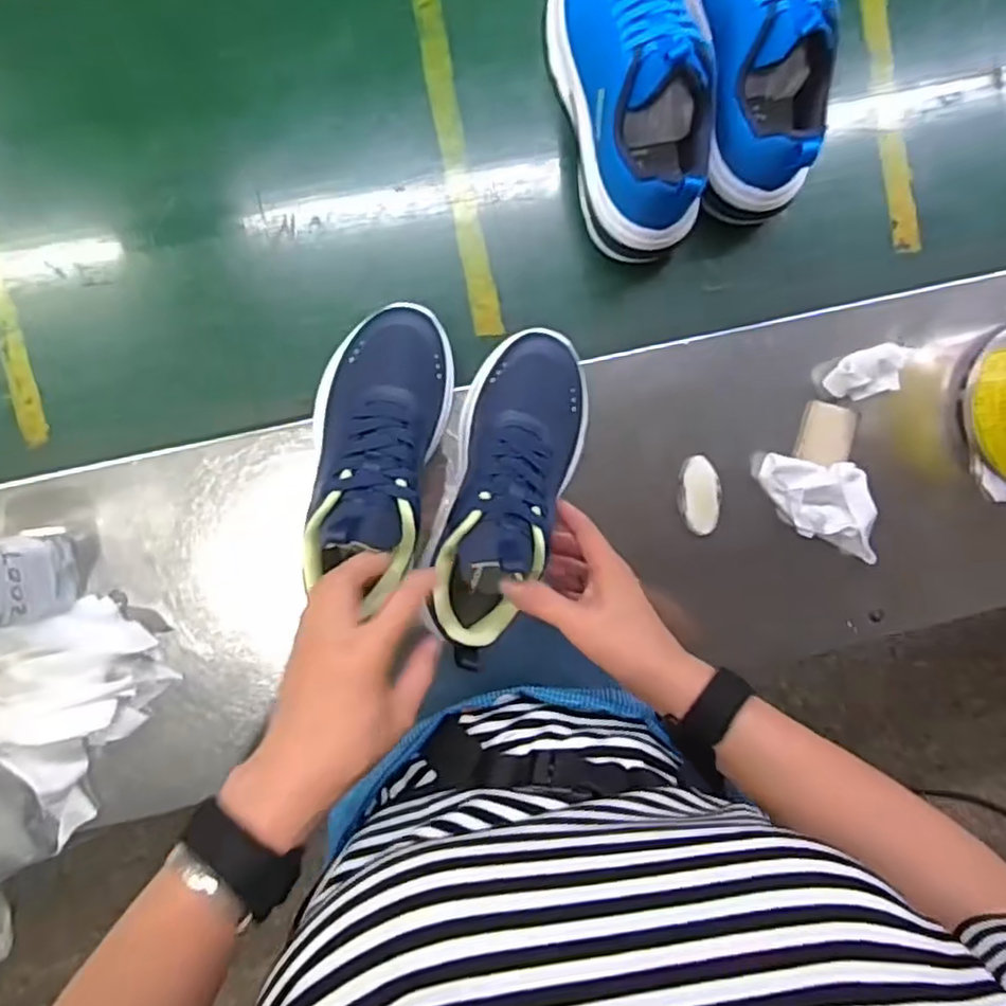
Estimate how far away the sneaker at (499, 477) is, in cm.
47.2
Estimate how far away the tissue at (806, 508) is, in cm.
54.8
